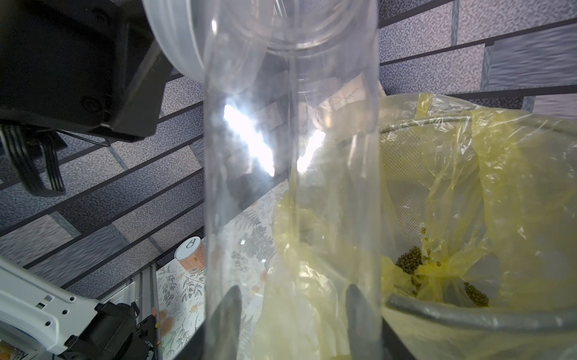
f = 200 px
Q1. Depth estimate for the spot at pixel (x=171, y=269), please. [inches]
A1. 24.6

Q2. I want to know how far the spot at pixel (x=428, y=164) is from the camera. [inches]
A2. 10.7

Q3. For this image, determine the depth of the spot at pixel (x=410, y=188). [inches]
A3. 11.7

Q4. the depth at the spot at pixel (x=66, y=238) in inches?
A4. 20.8

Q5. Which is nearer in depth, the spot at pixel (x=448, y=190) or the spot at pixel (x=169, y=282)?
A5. spot at pixel (x=448, y=190)

